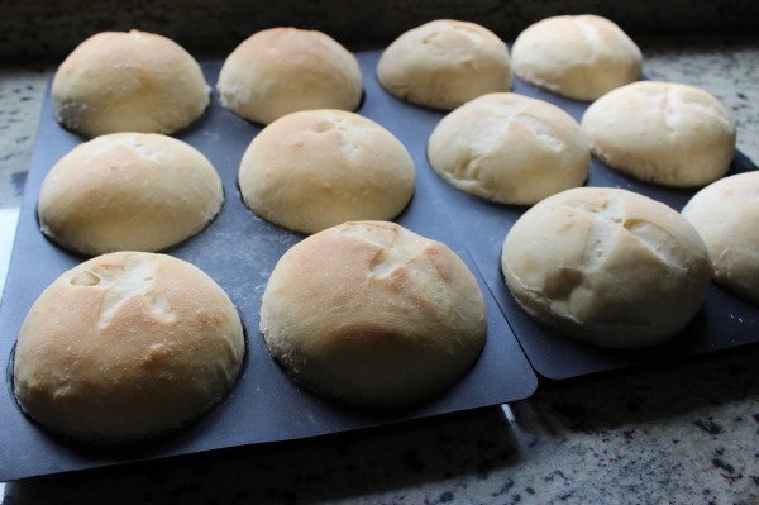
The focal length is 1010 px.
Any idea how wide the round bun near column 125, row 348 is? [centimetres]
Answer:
9.8
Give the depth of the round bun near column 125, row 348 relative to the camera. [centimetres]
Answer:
42.2
